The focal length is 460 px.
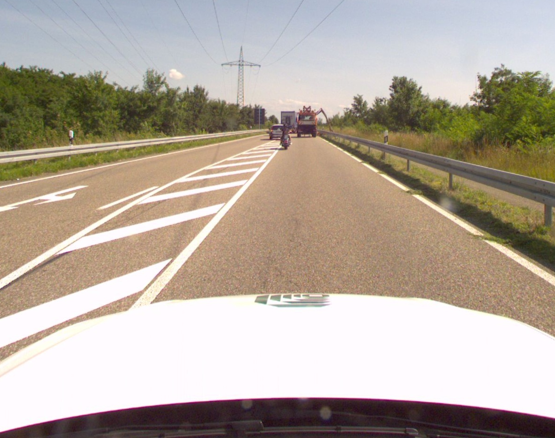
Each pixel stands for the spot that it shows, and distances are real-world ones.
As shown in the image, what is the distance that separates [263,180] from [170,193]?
299 cm

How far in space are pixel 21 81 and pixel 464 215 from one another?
7867 centimetres

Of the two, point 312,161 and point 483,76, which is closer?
point 312,161

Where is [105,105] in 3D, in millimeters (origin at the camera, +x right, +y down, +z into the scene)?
(-12210, -7848, 31546)

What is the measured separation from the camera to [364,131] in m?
48.6

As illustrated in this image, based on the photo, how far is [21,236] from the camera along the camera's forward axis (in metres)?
6.59

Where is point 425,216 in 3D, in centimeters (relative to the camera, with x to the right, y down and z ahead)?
(239, -5, 748)

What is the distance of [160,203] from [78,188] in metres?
3.49

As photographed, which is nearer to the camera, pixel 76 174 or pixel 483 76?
pixel 76 174

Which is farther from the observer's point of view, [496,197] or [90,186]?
[90,186]

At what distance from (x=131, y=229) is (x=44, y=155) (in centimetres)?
985

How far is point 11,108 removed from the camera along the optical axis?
55503 mm

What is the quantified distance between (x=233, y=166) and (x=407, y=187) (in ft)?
24.9

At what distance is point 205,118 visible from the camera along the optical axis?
6588 centimetres

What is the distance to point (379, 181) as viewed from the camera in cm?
1201

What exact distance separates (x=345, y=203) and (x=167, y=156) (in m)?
15.3

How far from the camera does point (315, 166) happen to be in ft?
54.6

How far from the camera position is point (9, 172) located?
1313 centimetres

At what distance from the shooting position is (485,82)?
106ft

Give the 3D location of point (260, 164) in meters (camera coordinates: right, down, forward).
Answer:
(-0.65, -2.10, 17.53)

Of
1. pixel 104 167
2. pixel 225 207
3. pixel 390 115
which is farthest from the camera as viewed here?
pixel 390 115

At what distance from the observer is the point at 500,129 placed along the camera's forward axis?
57.1 feet

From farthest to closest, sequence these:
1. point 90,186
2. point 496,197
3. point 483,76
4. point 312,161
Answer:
point 483,76 > point 312,161 > point 90,186 > point 496,197
